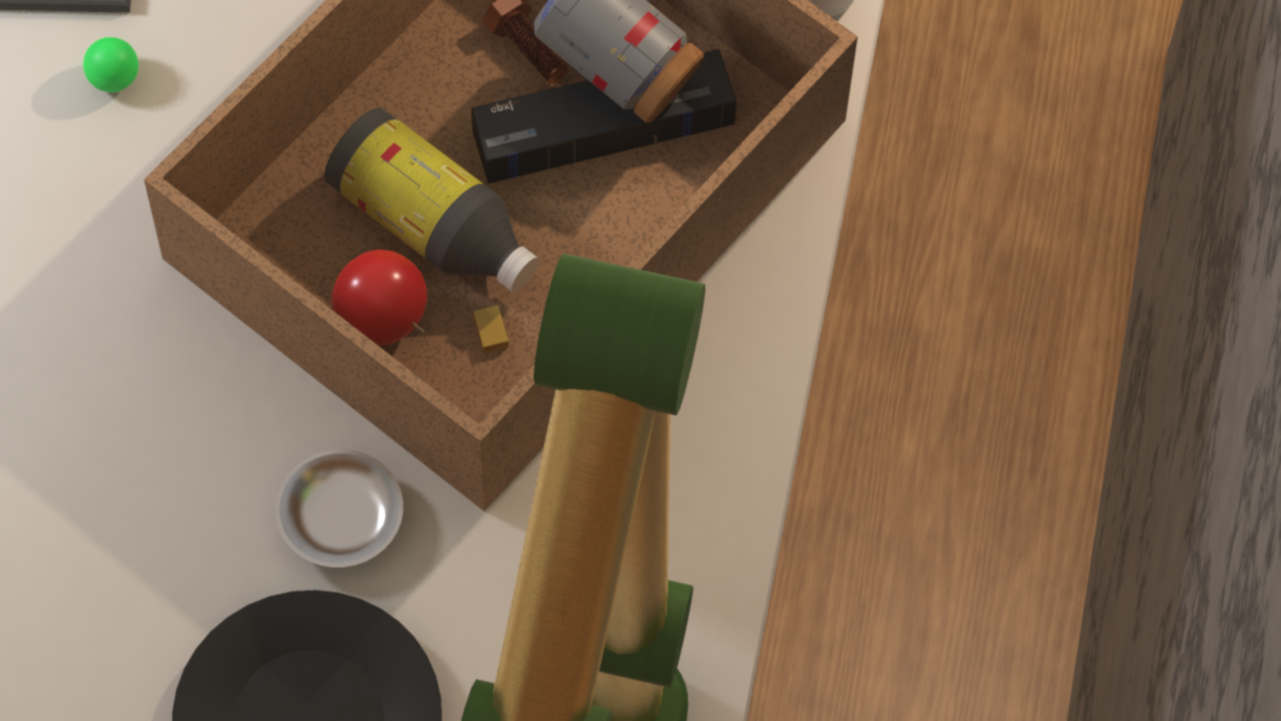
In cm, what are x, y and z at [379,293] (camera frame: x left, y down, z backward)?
(17.8, -4.6, -240.9)

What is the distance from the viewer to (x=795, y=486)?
3.445 m

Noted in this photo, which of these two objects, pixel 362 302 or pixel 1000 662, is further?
pixel 1000 662

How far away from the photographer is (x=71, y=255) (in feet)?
8.176

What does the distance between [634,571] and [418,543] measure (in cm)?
43.0

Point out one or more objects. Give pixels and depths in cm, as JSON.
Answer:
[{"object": "bowl", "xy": [339, 508], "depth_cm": 241.0}, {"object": "block", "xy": [490, 328], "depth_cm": 245.9}]

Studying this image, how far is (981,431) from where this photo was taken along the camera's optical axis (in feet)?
11.397

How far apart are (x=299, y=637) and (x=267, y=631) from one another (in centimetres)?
2.2

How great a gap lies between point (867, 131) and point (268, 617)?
4.589ft

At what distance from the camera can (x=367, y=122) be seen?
2.464 meters

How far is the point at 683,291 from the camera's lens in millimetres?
1686

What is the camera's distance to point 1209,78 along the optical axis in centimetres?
306.2

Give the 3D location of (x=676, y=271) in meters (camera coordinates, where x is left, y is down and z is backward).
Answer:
(-0.025, -0.062, -2.434)

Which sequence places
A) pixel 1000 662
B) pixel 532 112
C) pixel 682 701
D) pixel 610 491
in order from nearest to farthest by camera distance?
pixel 610 491
pixel 682 701
pixel 532 112
pixel 1000 662

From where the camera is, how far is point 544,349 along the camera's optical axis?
1680 millimetres

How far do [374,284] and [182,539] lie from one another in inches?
8.56

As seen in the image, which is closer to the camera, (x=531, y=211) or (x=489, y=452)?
(x=489, y=452)

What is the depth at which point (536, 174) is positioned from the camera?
99.32 inches
